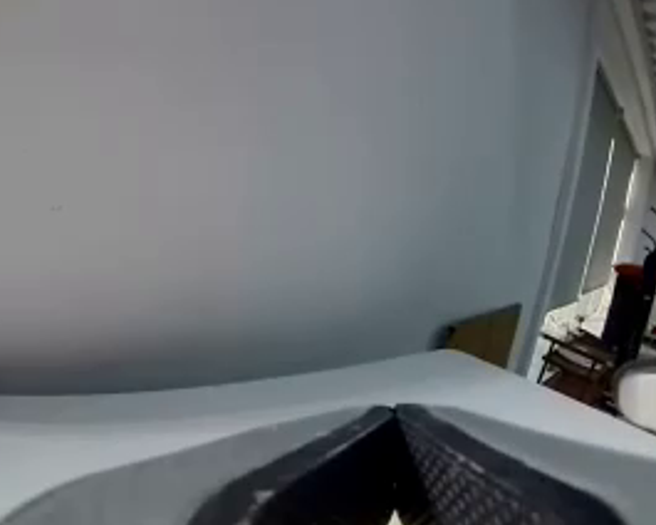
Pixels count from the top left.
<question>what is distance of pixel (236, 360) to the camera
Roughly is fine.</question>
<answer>25 in.</answer>
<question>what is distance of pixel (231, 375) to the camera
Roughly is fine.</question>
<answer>25 in.</answer>
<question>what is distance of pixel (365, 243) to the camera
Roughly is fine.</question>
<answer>30 in.</answer>
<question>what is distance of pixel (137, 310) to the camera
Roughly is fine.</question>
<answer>20 in.</answer>
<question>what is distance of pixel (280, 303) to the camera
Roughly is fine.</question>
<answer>26 in.</answer>
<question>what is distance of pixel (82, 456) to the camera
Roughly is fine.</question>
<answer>13 in.</answer>
